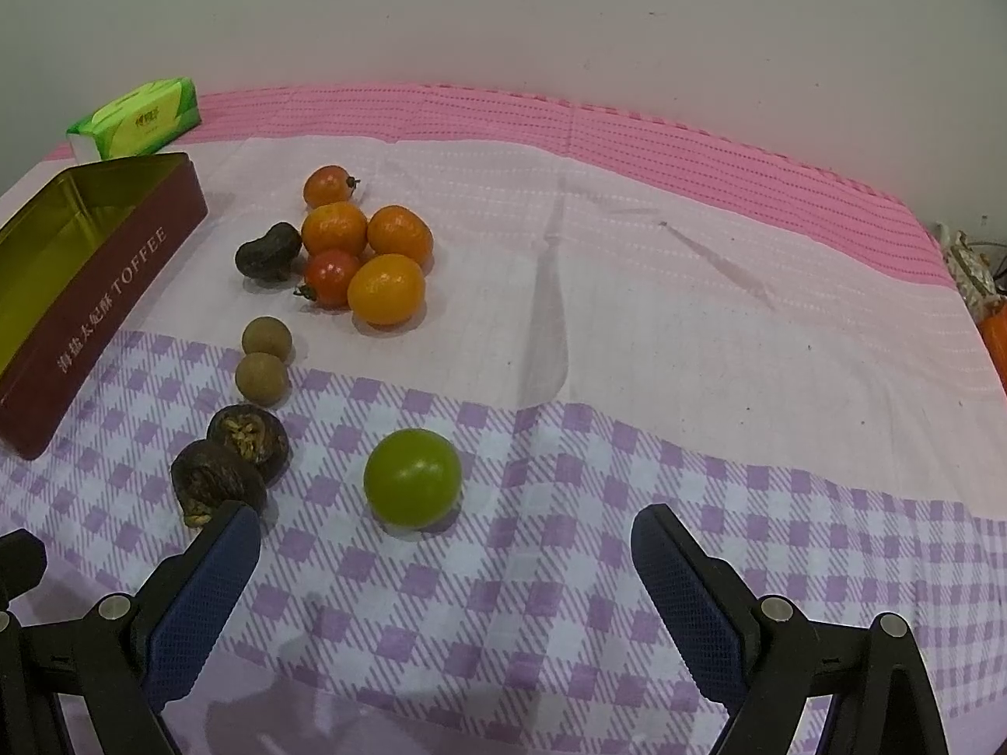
is the green fruit seen at 413,474 thinner than 2 centimeters across
Return JSON.
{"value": false}
What depth does the camera see the gold tin tray seen at 102,263 at (centimetres)? Return JSON.
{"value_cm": 23.1}
Which has more distance from the camera: the green fruit seen at 413,474 or the green tissue pack seen at 137,123? Return JSON.
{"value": "green tissue pack"}
Length of the straight line joining the green fruit seen at 413,474 and the gold tin tray seen at 102,263 (centimetres)? Return JSON.
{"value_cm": 22.7}
